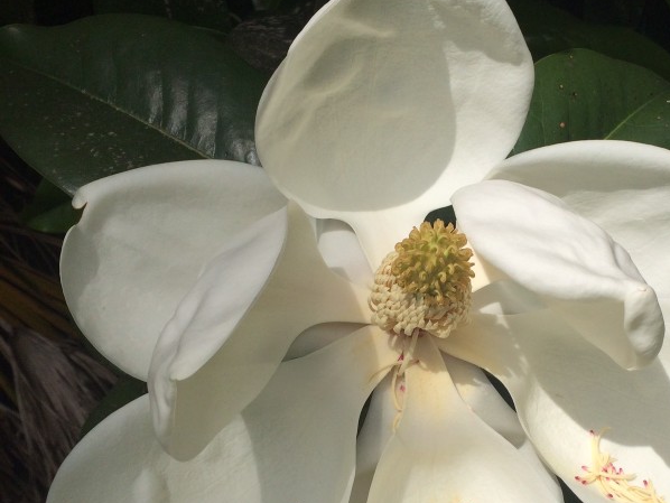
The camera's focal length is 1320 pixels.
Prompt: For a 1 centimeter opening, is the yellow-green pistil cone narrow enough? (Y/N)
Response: N

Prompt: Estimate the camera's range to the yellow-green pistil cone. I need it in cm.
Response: Close to 36.5 centimeters.

